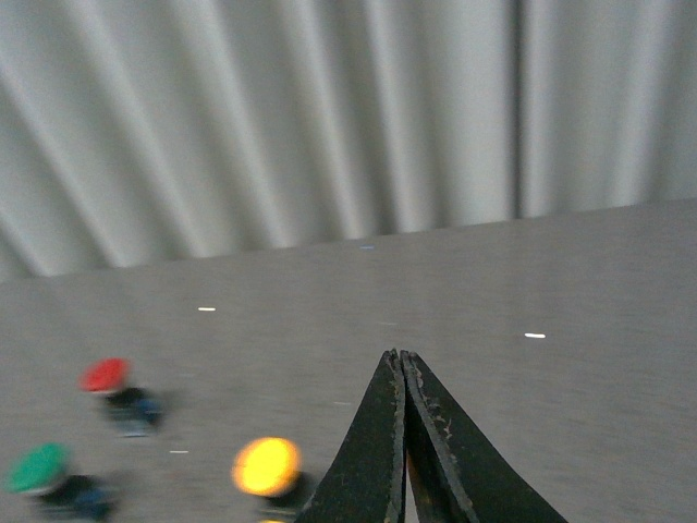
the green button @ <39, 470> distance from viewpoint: 31.6 centimeters.
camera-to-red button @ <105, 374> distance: 40.4 centimeters.
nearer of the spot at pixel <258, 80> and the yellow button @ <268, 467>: The yellow button @ <268, 467>.
